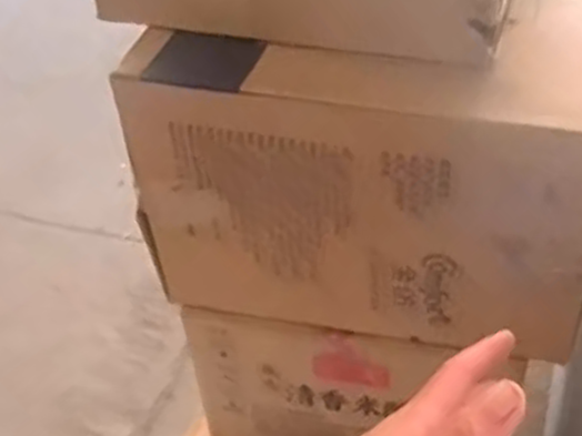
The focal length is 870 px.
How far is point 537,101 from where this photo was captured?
0.551 meters

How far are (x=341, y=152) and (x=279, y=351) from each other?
0.713ft

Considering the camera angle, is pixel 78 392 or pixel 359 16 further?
pixel 78 392

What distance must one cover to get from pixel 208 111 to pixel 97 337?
1.294m

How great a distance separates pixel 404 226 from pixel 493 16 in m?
0.154

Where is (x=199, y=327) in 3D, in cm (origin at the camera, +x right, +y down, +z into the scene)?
(-7.6, 9.2, 73.1)

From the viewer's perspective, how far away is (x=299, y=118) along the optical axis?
0.575 metres

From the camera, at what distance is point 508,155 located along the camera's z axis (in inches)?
21.64

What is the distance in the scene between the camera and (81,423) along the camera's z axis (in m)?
1.707

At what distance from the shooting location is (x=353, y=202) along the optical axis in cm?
61.1

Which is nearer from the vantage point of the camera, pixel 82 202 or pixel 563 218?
pixel 563 218

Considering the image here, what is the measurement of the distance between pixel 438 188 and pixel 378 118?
0.065 m

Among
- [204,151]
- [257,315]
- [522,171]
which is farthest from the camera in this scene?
[257,315]

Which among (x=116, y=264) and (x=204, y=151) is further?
(x=116, y=264)

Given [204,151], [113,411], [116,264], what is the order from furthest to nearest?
[116,264]
[113,411]
[204,151]

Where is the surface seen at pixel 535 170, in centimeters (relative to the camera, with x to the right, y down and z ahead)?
(15.7, -3.1, 55.0)

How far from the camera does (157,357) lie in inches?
70.11

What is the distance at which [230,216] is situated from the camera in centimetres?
65.2

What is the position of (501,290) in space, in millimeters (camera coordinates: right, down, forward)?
(152, 52, 617)

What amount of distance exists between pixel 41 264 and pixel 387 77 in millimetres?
1530

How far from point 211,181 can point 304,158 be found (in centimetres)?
7.7

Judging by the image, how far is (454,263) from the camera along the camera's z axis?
61.9 cm

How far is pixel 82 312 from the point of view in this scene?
1.850m
